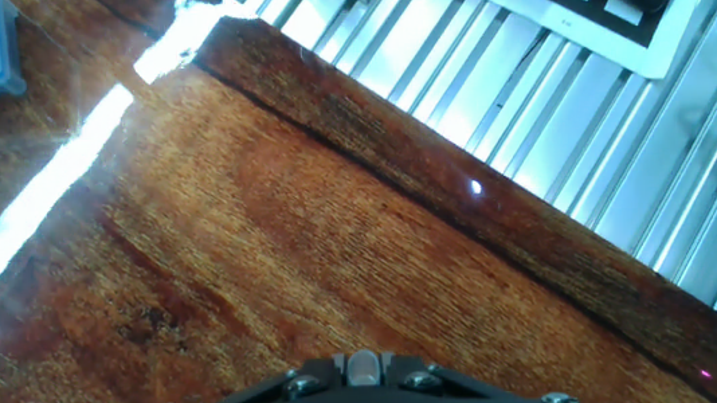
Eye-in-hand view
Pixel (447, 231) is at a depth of 50 cm.
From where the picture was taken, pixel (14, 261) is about 49 cm away.
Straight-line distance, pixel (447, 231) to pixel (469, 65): 15 cm.
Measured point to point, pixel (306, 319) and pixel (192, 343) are 9 cm apart.
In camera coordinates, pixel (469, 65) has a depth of 53 cm.
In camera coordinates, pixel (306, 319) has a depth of 49 cm.
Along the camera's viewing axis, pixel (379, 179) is 51 cm out.
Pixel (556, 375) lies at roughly 48 cm from the camera.
